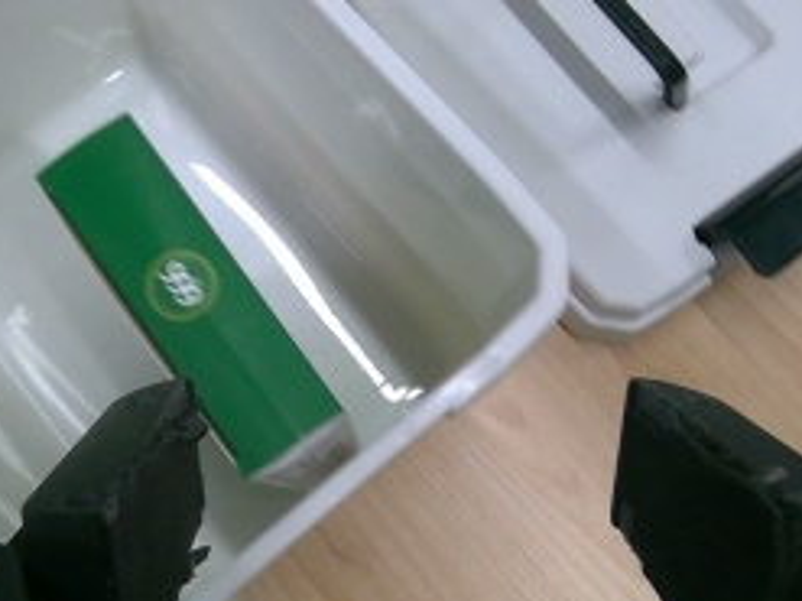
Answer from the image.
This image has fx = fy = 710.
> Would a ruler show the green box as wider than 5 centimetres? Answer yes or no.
No
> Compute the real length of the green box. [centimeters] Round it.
10 centimetres
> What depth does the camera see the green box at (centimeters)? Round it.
16 centimetres
